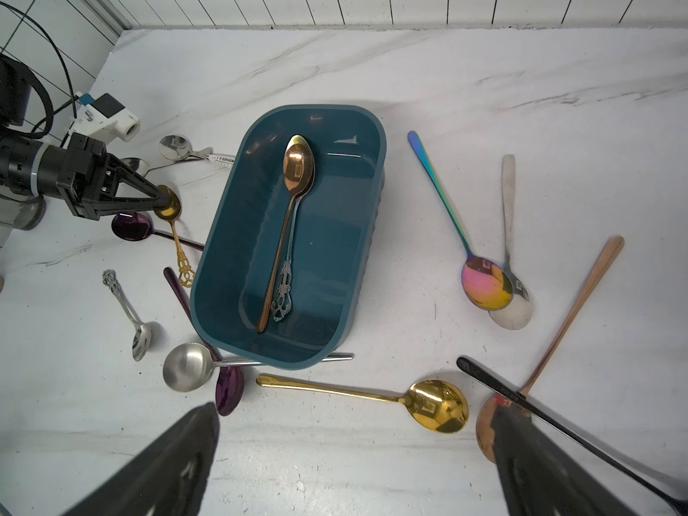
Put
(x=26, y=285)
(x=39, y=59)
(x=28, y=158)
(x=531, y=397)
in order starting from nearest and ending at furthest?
(x=531, y=397) < (x=28, y=158) < (x=26, y=285) < (x=39, y=59)

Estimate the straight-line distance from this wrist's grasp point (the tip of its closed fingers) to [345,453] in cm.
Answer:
21.2

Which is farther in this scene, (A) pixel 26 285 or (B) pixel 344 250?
(A) pixel 26 285

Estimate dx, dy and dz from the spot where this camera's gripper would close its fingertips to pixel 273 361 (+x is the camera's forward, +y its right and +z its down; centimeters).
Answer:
(15.0, -6.3, 3.0)

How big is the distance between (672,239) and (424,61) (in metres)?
0.307

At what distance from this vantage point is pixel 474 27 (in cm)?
36.6

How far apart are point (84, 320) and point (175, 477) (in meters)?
0.470

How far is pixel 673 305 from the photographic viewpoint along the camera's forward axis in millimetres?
226

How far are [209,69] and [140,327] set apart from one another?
393 mm

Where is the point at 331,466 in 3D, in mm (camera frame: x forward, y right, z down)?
(270, -12, 182)

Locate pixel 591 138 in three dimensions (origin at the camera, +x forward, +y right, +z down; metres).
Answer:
(0.278, 0.245, -0.110)

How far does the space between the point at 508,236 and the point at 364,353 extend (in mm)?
177

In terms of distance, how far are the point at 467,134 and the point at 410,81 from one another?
0.341ft

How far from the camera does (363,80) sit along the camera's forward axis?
384 millimetres

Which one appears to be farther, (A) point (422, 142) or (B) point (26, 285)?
(B) point (26, 285)

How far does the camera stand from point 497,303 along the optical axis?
243 mm

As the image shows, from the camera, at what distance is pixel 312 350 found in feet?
0.972

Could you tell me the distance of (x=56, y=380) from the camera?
1.314 feet

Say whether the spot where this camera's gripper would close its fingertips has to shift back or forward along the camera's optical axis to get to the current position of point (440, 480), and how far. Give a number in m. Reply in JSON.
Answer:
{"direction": "forward", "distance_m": 0.147}

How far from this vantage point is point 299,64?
42.7 cm

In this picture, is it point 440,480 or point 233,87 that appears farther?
point 233,87

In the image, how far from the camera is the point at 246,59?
46.6 cm

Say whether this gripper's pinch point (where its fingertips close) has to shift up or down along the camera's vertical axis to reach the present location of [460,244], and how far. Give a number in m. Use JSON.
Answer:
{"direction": "up", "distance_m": 0.064}

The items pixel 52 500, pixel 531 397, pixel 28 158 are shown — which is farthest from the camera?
pixel 52 500

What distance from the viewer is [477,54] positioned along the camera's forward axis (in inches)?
13.47

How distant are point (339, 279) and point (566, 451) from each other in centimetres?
23.6

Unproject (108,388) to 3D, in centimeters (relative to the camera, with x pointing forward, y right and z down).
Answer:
(37.2, -29.6, 15.3)
